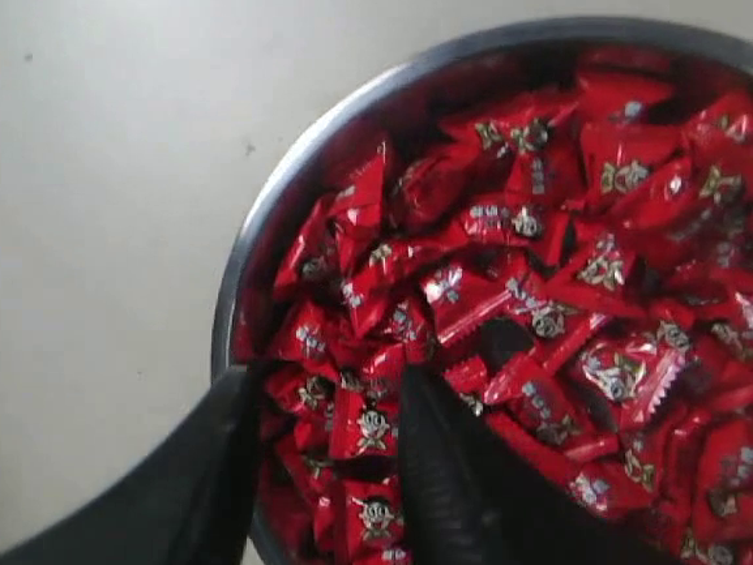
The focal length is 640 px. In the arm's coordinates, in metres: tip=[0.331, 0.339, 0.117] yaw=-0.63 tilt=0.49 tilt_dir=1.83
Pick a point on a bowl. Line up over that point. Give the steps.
Bowl: pixel (461, 71)
Where the gripper would land: (450, 317)
Error right in the image ≈ 0.002 m
Error up in the image ≈ 0.083 m
Image right, in the arm's axes = (cos(yaw), sin(yaw)) = (cos(-0.63), sin(-0.63)) = (0.808, -0.589)
Image up, in the arm's axes = (-sin(yaw), cos(yaw)) = (0.589, 0.808)
Move = error right · image right + error up · image up = 0.002 · (0.808, -0.589) + 0.083 · (0.589, 0.808) = (0.051, 0.066) m
Goal = tip + move = (0.331, 0.339) + (0.051, 0.066) = (0.382, 0.405) m
Distance to move = √(0.051² + 0.066²) = 0.083 m
Lined up before moving (within 0.02 m)? 0.083 ≥ 0.02, so no
